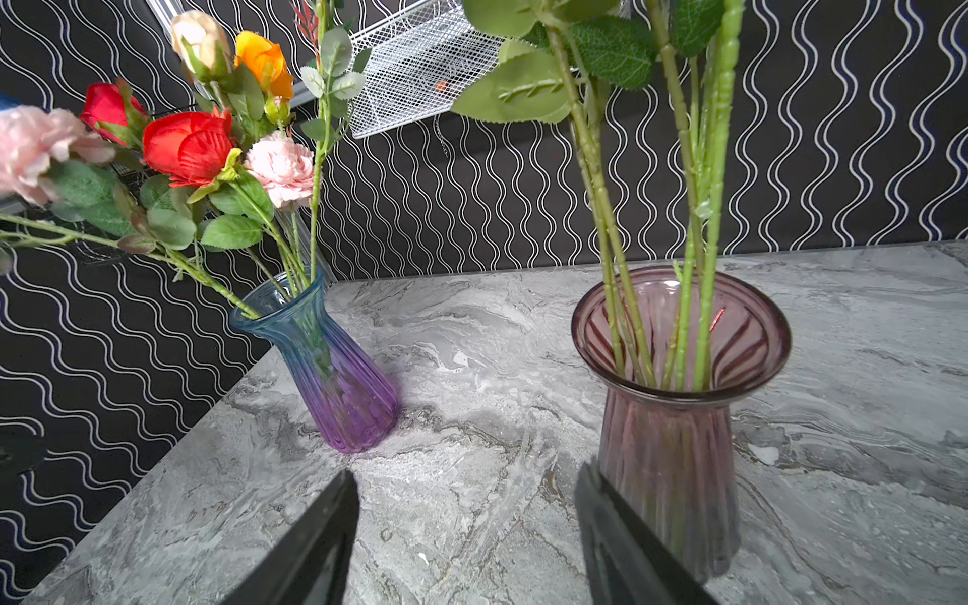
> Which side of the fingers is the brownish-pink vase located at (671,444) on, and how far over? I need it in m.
0.114 right
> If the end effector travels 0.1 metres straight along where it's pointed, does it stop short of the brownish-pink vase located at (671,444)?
Nope.
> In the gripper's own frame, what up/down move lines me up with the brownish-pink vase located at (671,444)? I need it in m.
0.065 down
